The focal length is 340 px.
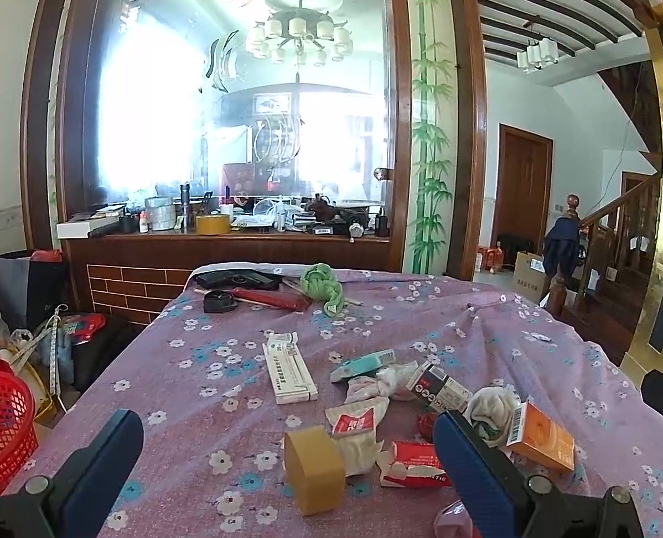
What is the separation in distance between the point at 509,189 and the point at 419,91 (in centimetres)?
404.6

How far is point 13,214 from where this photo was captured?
1.110 meters

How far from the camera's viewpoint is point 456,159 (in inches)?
43.72

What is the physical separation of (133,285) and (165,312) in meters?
0.571

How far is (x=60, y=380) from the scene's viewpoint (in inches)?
26.98

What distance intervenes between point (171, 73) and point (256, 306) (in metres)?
1.012

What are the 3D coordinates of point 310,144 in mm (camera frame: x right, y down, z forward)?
(-60, -423, 1097)

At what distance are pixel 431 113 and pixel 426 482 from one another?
3.707 ft

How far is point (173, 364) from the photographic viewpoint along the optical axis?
43.0 cm

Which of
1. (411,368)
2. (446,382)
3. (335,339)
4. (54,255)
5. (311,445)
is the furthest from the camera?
(54,255)

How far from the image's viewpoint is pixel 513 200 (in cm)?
437.7

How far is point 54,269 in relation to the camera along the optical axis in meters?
0.962

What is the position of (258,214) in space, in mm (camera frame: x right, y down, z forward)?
(-226, -176, 1053)

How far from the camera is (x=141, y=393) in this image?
355 millimetres

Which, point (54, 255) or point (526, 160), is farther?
point (526, 160)

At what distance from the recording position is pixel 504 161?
424.7 centimetres

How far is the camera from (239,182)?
1106 millimetres

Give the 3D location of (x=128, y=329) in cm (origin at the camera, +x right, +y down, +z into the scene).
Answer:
(-71.7, 19.9, 104.0)

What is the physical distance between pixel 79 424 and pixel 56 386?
58.5 cm

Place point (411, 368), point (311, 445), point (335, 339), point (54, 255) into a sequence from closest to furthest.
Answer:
point (311, 445) → point (411, 368) → point (335, 339) → point (54, 255)

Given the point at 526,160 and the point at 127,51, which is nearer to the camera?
the point at 127,51

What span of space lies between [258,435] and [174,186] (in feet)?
3.504

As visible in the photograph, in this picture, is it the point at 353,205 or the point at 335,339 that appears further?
the point at 353,205
